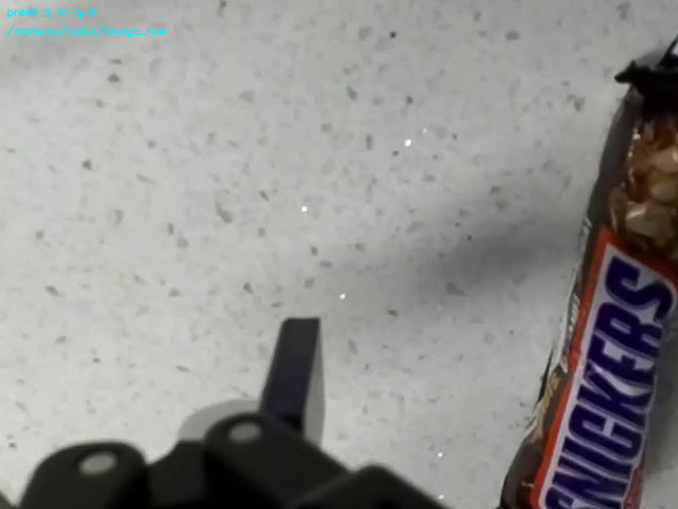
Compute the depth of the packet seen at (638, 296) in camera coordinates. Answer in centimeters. The camera is 16.7 cm from the packet seen at (638, 296).
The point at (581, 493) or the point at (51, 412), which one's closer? The point at (581, 493).
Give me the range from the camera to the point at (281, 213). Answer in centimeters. Roughly 18.8 cm.
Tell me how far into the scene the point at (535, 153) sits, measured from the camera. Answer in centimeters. 17.7 cm from the camera.
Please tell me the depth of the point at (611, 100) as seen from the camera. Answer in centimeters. Its depth is about 17.0 cm.
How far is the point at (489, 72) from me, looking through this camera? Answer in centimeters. Roughly 16.8 cm.
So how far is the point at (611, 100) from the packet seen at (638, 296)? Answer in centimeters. About 4.1 cm, straight-line.
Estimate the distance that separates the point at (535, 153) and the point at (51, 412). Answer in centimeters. Approximately 14.2 cm.
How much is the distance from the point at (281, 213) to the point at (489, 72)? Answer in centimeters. Roughly 5.6 cm.
